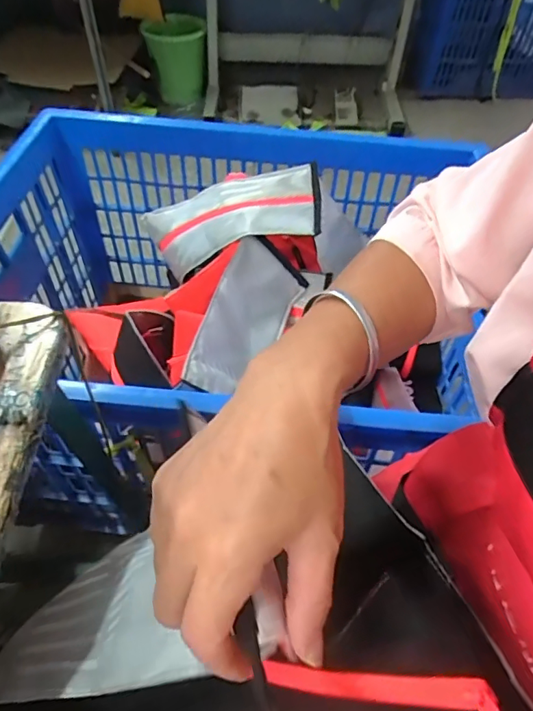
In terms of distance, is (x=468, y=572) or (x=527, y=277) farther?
(x=468, y=572)

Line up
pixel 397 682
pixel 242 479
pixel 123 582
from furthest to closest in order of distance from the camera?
pixel 123 582 > pixel 397 682 > pixel 242 479

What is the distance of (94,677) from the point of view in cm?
28.8

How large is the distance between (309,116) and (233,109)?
0.338 metres

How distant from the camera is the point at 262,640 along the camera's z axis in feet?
0.702

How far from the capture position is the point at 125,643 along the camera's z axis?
287 mm

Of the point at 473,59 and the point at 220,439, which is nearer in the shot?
the point at 220,439

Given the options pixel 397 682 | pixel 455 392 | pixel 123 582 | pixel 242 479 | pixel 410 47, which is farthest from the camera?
pixel 410 47

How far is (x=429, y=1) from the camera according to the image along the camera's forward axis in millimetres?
1983

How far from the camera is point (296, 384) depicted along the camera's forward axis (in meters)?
0.233

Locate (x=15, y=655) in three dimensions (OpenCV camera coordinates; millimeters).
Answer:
(-168, 201, 333)

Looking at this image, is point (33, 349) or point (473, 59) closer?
point (33, 349)

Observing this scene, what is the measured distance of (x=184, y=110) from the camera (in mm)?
2161

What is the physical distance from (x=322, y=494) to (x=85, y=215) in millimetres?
976

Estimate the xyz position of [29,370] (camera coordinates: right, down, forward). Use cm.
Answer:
(-16.6, 1.1, 34.9)

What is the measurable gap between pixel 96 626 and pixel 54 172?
82.9 cm

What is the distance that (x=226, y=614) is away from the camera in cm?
20.4

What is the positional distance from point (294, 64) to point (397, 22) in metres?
0.510

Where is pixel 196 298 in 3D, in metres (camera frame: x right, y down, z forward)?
(-0.108, -0.088, 0.764)

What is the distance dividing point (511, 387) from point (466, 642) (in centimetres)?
19.8

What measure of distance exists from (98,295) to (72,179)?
0.868 feet

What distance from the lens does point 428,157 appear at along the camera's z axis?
930mm

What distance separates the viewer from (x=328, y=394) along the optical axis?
0.235 meters
